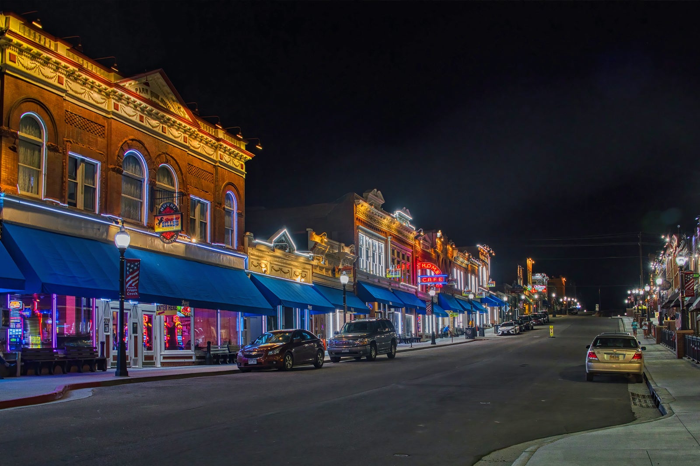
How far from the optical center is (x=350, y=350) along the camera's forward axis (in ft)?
94.5

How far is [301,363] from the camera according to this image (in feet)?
80.7

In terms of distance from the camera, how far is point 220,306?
91.5 ft

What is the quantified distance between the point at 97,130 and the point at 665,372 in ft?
70.7

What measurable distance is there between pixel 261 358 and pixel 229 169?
13172mm

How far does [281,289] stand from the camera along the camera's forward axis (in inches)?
1357

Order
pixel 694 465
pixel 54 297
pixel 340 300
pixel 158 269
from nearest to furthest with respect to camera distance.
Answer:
pixel 694 465, pixel 54 297, pixel 158 269, pixel 340 300

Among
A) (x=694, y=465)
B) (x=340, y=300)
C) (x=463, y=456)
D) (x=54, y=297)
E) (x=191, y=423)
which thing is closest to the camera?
(x=694, y=465)

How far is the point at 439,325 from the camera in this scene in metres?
69.7

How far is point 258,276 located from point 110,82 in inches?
505

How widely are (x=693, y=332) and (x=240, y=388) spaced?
2249 centimetres

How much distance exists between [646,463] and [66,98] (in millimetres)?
21584

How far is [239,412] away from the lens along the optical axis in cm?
1220

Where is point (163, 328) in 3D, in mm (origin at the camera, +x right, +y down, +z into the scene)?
(-7877, 4036, 27516)

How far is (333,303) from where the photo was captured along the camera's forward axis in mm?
40219

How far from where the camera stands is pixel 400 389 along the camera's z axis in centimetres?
1633

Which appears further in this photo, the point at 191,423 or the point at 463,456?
the point at 191,423

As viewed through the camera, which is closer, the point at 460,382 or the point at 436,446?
the point at 436,446

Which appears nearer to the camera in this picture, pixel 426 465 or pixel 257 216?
pixel 426 465

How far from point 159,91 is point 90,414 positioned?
19.0 meters

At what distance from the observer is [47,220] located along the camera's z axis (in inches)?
838

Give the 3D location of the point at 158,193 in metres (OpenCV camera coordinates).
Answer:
(-8.13, -1.66, 27.69)

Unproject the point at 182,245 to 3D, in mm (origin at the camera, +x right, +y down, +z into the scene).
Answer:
(-7333, 566, 28562)
